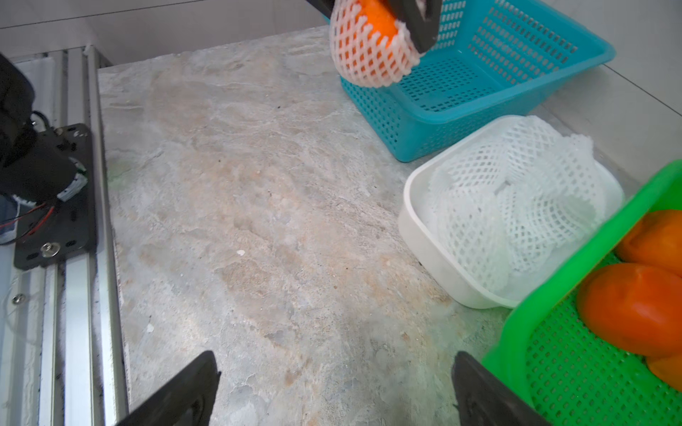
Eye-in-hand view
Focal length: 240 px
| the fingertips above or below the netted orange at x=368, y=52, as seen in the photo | below |
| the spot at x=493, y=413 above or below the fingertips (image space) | below |
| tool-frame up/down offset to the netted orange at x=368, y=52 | 11.6 centimetres up |
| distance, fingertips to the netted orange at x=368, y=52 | 18.7 centimetres |
